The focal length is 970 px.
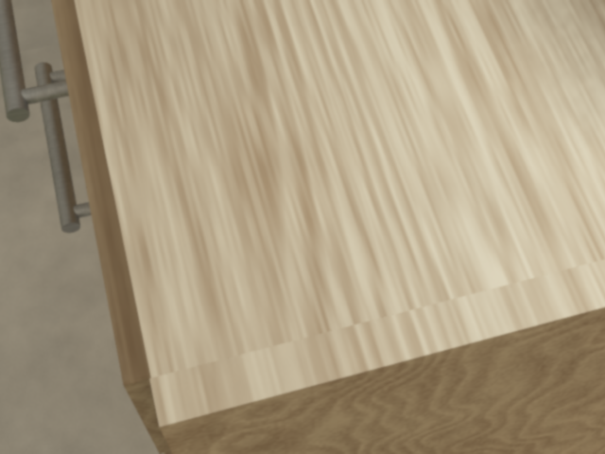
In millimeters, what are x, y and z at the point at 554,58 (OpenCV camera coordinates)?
(105, -70, 399)

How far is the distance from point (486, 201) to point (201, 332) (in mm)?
118

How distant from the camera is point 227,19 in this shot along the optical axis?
1.355 feet

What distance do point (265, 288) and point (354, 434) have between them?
0.274ft

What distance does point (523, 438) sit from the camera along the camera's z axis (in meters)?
0.48

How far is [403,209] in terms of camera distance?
0.36 meters

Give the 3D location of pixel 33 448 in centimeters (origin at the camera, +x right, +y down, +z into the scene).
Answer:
(-18.1, 14.9, 65.9)

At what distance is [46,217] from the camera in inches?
29.44

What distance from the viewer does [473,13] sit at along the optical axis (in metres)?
0.41

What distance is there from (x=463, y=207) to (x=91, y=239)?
43.3 centimetres

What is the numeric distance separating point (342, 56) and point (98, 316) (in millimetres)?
371

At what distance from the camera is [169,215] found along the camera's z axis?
36.6 centimetres

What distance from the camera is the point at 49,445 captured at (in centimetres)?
65.9

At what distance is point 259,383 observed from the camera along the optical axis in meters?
0.33

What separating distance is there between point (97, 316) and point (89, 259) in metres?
0.05

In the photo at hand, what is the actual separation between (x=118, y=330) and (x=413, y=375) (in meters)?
0.11

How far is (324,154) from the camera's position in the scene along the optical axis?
0.38 meters

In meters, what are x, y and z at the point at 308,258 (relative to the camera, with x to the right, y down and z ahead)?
(0.002, 0.012, 0.356)
